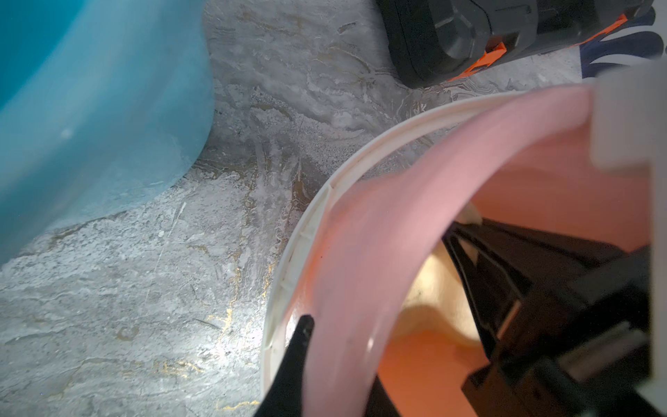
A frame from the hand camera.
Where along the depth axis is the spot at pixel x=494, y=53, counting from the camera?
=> Around 8.8 in.
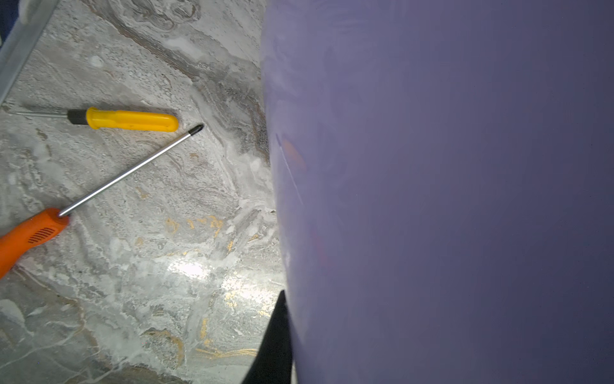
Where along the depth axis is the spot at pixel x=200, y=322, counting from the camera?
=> Around 9.2 in.
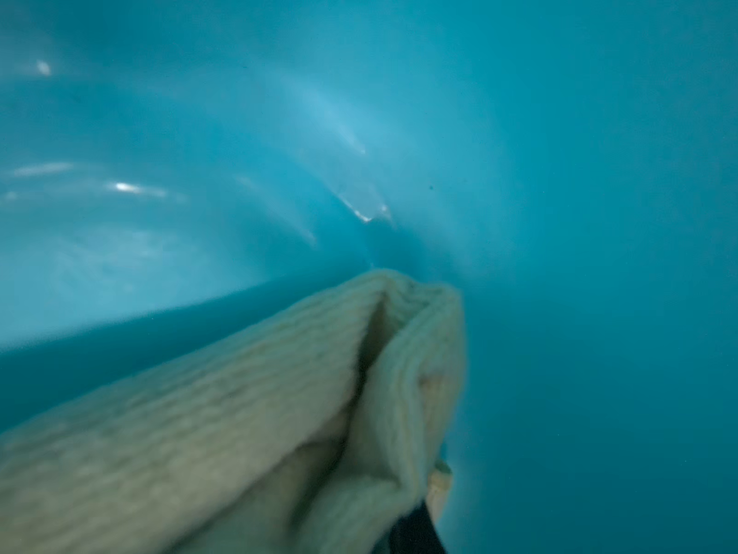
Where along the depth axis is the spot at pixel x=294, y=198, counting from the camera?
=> Around 2.9 in.
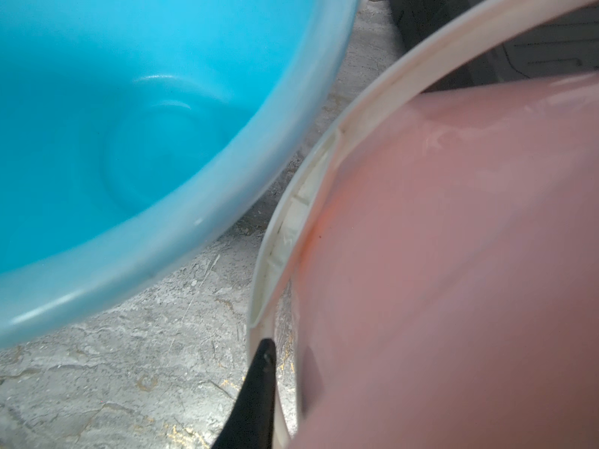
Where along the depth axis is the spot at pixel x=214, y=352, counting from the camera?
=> Around 8.2 in.
